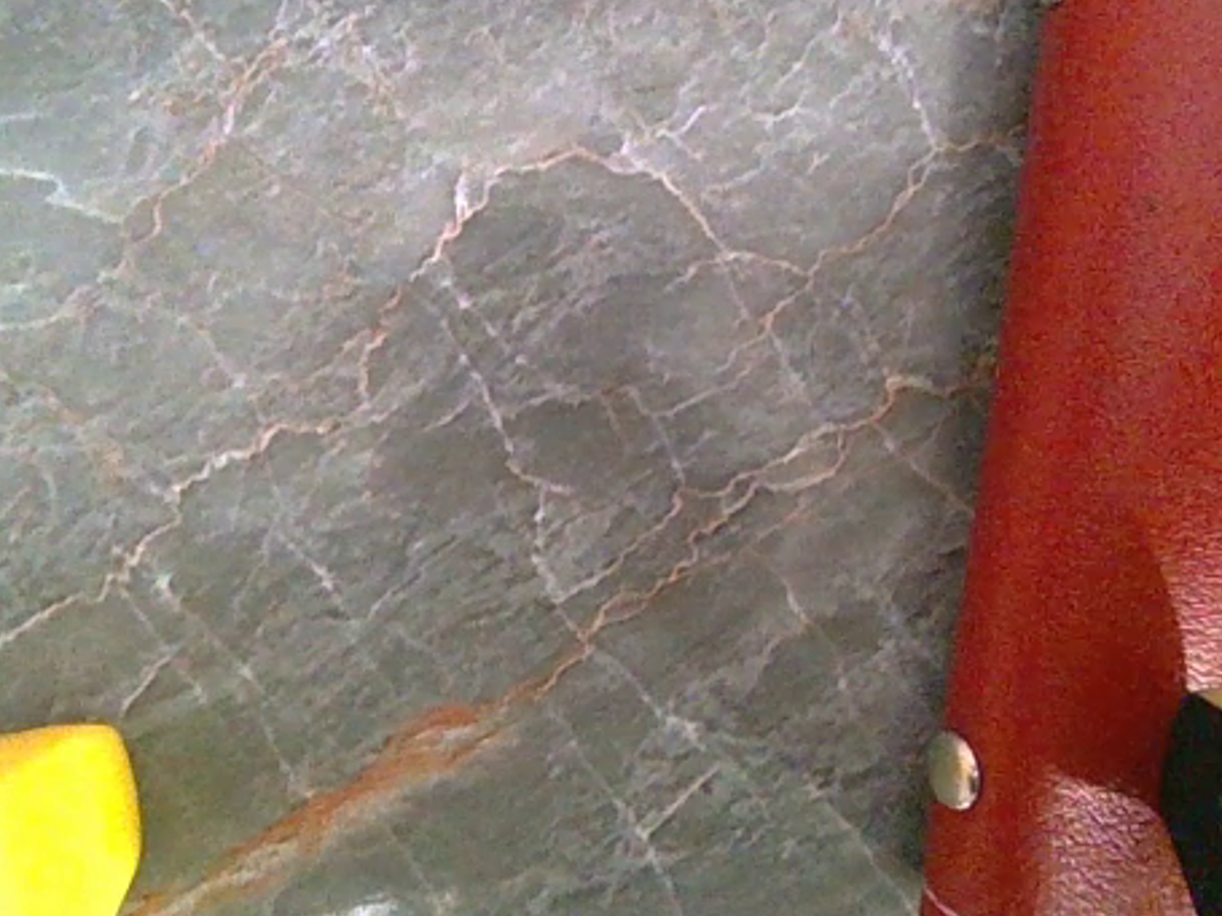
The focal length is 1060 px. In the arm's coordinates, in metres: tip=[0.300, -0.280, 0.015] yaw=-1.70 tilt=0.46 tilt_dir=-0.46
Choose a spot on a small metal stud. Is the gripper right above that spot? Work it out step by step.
Small metal stud: pixel (952, 756)
Where the gripper would land: (635, 720)
Gap right in the picture ≈ 0.028 m
Gap up in the picture ≈ -0.002 m
Picture right, in the arm's axes = (cos(yaw), sin(yaw)) = (cos(-1.70), sin(-1.70)) = (-0.129, -0.992)
Picture up, in the arm's axes = (-sin(yaw), cos(yaw)) = (0.992, -0.129)
Move = gap right × picture right + gap up × picture up = 0.028 × (-0.129, -0.992) + (-0.002) × (0.992, -0.129) = (-0.006, -0.028) m
Target = tip + move = (0.300, -0.280) + (-0.006, -0.028) = (0.294, -0.308) m
Distance to move = √((-0.006)² + (-0.028)²) = 0.029 m
Lined up (within 0.02 m)? 0.029 ≥ 0.02, so no
